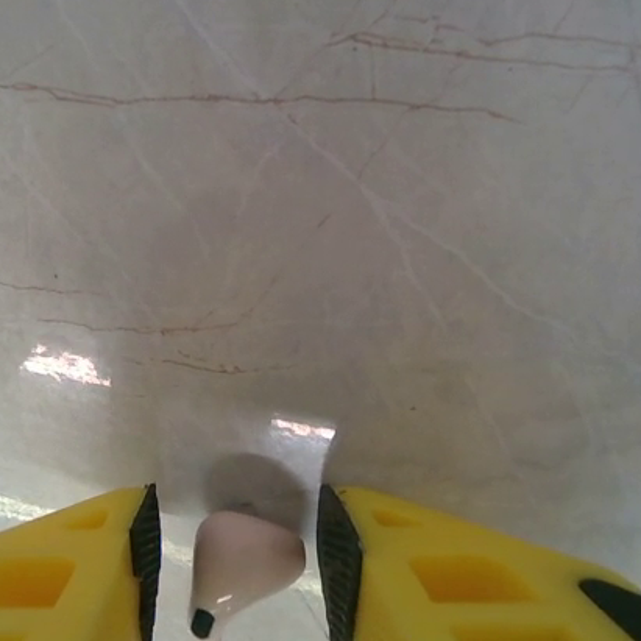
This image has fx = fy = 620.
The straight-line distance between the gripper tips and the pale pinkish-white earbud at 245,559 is 0.3 in.
